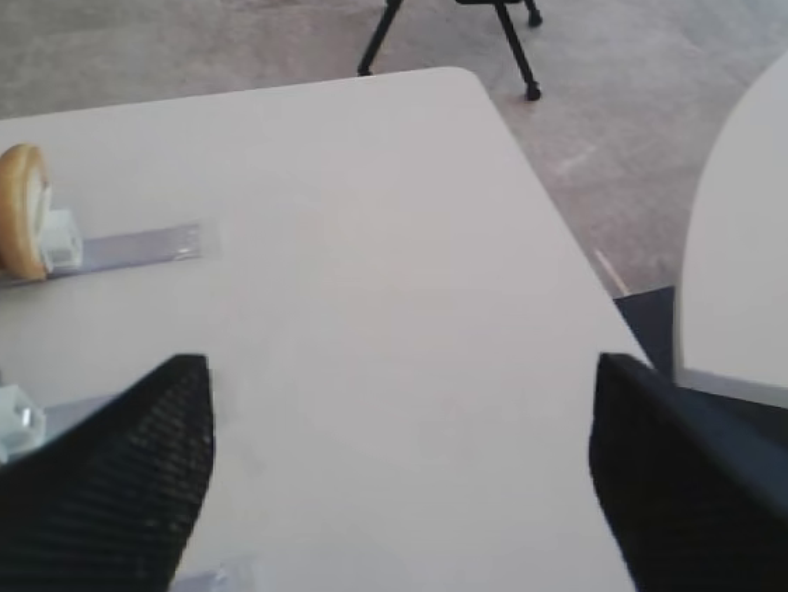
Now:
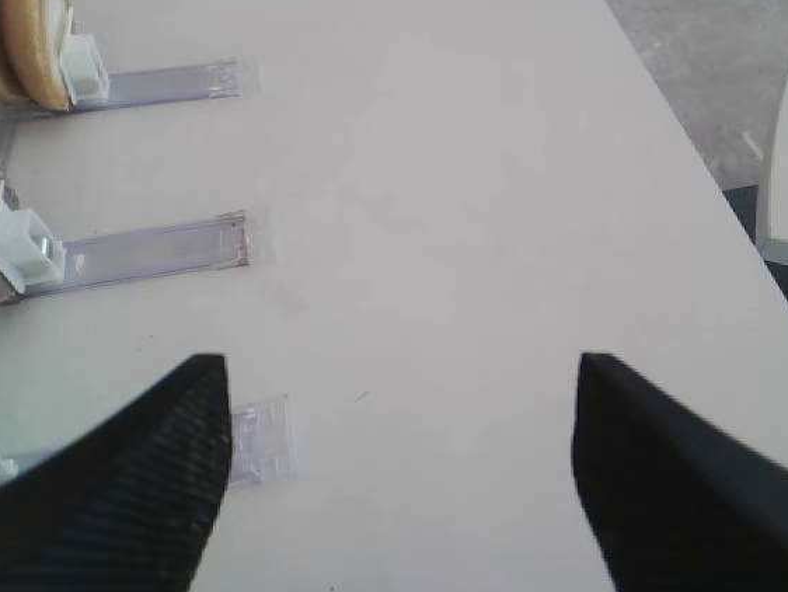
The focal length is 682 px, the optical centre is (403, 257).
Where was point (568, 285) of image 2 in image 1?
[502, 426]
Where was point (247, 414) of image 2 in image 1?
[217, 575]
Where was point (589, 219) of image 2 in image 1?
[518, 361]
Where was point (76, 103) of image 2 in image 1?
[51, 270]
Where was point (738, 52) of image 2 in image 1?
[664, 154]
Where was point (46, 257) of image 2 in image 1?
[28, 427]
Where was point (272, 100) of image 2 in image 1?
[233, 258]
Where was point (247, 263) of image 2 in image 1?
hidden
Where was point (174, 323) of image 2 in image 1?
hidden
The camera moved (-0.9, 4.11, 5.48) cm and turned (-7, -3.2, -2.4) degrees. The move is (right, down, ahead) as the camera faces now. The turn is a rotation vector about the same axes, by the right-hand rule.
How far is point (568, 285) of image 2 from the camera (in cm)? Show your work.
In image 1: (502, 426)
Lens distortion: small
Without the rotation = (502, 426) rotated by (7, 3.2, 2.4) degrees = (533, 346)
Parallax in y = 346 − 285 = 61 px
Pixels from centre = 346 − 257 = 89 px
Depth = (focal length × move down − pixels from centre × move ahead) / parallax = (682 × 4.11 − 89 × 5.48) / 61 = (2803.02 − 487.72) / 61 = 2315.3 / 61 = 38.0 cm
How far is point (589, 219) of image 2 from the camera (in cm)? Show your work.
In image 1: (518, 361)
Lens distortion: small
Without the rotation = (518, 361) rotated by (7, 3.2, 2.4) degrees = (553, 283)
Parallax in y = 283 − 219 = 64 px
Pixels from centre = 283 − 257 = 26 px
Depth = (focal length × move down − pixels from centre × move ahead) / parallax = (682 × 4.11 − 26 × 5.48) / 64 = (2803.02 − 142.48) / 64 = 2660.54 / 64 = 41.6 cm
